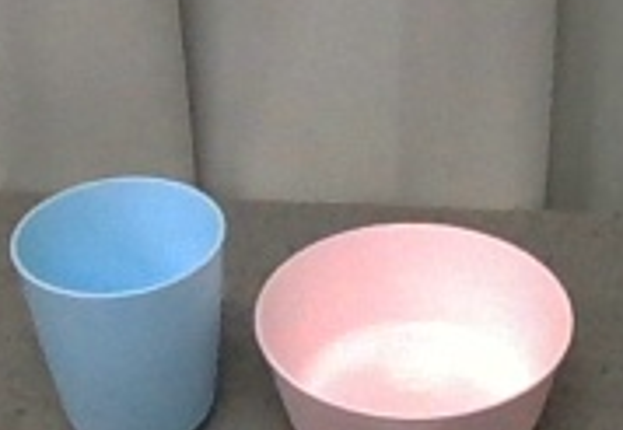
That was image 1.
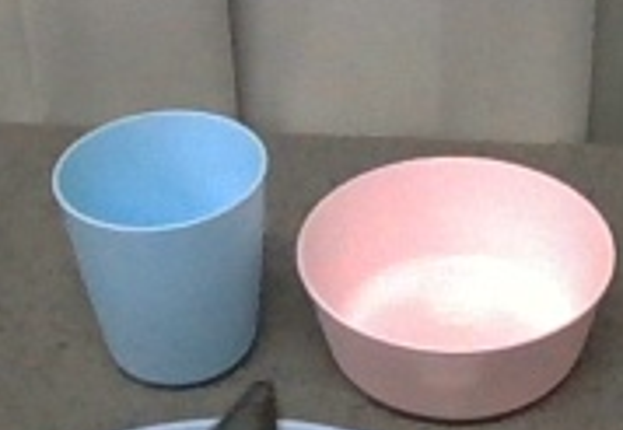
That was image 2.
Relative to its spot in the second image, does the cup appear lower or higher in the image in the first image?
lower

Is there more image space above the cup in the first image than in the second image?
yes

